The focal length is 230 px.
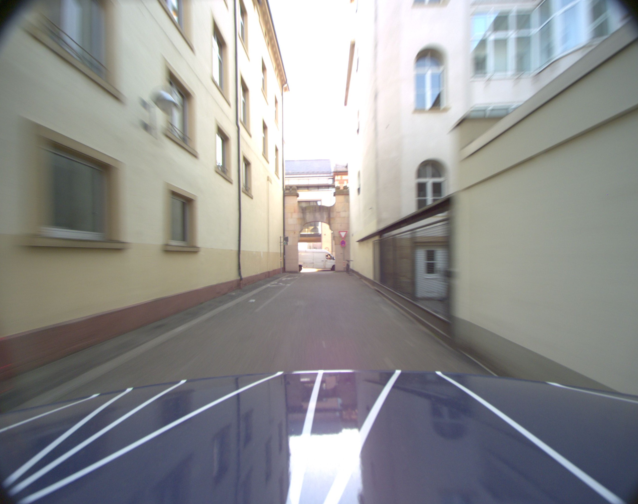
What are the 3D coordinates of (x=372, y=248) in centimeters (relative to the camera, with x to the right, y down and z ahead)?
(237, -14, 1008)

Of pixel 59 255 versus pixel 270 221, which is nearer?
pixel 59 255

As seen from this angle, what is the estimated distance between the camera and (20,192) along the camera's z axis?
3151 mm

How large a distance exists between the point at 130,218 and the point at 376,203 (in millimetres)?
7740

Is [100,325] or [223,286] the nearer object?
[100,325]

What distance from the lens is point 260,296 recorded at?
955 cm

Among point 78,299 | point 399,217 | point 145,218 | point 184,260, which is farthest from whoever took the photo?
point 399,217

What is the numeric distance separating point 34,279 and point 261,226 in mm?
11093

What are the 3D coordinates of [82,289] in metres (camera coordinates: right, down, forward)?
(-4.02, 0.63, 3.90)

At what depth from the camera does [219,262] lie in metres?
8.73

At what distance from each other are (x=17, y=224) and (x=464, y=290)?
20.5 ft

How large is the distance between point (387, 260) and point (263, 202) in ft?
29.9

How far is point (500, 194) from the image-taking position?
2593 mm

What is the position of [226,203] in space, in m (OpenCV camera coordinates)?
(-3.77, -2.00, 9.43)

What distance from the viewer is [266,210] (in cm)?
1529

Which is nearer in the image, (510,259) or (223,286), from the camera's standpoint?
(510,259)

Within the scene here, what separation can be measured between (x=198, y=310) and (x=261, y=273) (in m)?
6.90

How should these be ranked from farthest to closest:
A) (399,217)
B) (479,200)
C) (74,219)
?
(399,217)
(74,219)
(479,200)

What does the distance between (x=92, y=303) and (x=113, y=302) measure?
1.27 ft

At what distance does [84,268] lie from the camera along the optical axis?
3956 millimetres

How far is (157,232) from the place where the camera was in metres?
5.63

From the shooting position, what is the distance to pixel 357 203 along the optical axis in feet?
49.4

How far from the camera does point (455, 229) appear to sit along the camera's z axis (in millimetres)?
3428
